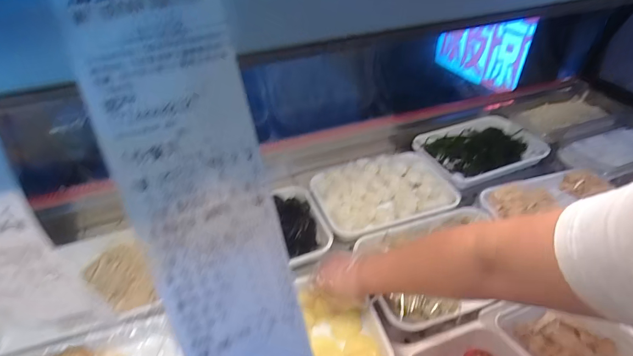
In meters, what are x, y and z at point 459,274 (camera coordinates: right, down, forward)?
(0.156, 0.105, 0.414)

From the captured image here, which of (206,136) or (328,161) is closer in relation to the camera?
(206,136)

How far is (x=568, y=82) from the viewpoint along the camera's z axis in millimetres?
1110

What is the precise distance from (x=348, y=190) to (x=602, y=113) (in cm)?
82.9

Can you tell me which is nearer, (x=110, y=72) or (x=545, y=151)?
(x=110, y=72)

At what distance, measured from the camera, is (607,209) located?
0.268 m

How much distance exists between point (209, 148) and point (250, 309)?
75 mm

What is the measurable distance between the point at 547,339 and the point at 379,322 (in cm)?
23.0

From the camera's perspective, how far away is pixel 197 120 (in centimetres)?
14.8

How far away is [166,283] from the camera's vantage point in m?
0.151

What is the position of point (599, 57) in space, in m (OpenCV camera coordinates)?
(0.808, -0.345, 1.082)

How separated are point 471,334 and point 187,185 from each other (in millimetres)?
518

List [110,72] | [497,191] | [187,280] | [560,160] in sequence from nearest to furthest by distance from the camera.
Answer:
[110,72]
[187,280]
[497,191]
[560,160]

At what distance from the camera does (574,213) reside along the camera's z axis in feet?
0.962

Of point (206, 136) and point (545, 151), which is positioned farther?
point (545, 151)

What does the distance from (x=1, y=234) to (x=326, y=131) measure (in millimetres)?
821

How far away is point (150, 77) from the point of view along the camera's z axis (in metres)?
0.138

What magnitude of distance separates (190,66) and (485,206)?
2.489ft

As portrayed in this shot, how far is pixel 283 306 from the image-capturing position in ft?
0.575

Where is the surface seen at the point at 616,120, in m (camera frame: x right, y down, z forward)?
(0.779, -0.151, 0.984)

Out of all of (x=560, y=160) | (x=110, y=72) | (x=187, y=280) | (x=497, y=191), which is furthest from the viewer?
(x=560, y=160)

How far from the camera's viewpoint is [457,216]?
761mm

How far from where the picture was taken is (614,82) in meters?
1.137
